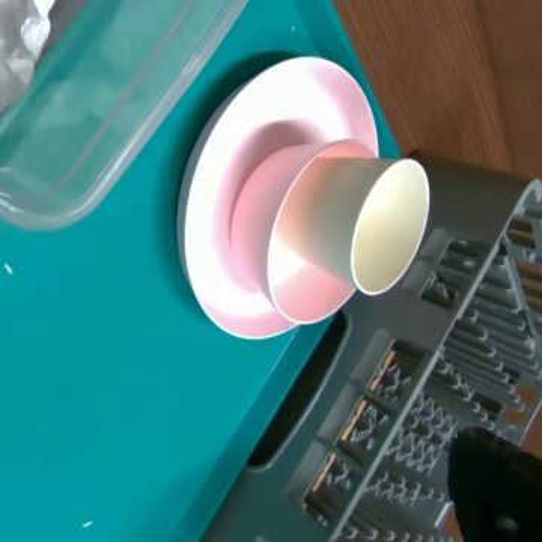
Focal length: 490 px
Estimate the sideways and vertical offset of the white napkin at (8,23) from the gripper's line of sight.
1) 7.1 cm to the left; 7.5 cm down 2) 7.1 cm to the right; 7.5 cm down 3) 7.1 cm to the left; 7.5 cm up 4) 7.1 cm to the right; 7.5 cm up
3
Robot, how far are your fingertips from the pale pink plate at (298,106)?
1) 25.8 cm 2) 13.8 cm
1
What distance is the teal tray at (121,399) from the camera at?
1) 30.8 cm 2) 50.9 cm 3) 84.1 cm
1
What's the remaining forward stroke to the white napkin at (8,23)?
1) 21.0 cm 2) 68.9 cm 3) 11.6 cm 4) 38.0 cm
3
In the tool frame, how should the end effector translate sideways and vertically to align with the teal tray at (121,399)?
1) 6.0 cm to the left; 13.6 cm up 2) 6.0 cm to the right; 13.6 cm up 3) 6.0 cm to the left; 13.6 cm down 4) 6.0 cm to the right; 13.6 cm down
3
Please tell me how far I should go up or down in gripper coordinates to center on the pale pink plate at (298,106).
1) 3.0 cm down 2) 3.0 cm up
2
